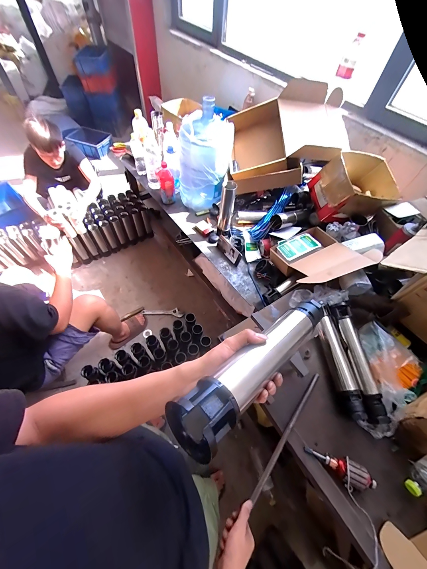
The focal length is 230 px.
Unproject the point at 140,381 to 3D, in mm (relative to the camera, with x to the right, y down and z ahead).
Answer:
(-111, 146, 351)

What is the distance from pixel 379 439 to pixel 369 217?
935 millimetres

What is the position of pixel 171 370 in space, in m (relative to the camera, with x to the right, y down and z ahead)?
(-0.065, 0.132, 0.355)

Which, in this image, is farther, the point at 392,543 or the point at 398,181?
the point at 398,181

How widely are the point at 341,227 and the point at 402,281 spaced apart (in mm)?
316

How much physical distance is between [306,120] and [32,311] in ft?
5.18

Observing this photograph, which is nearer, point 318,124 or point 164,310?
point 318,124

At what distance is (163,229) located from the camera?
193.7 cm

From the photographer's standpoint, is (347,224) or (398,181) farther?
(398,181)

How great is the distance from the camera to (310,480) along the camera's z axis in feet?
3.46

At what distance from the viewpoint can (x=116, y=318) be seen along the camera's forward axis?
124.2cm

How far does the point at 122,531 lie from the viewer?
23.9cm

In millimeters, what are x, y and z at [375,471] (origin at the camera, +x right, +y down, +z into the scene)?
(444, 512, 635)

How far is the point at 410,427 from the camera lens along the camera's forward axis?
0.63 m

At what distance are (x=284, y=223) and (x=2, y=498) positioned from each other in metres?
1.18

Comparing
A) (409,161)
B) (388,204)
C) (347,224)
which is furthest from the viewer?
(409,161)

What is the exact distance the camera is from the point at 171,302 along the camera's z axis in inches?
65.64

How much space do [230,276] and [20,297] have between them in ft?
2.76

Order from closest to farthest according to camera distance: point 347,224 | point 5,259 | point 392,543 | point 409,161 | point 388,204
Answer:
1. point 392,543
2. point 347,224
3. point 388,204
4. point 409,161
5. point 5,259

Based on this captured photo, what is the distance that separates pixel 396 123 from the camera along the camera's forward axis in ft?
4.30

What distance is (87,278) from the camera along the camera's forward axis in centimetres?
175.7

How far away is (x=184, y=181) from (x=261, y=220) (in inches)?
18.97

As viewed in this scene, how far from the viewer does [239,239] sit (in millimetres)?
1145
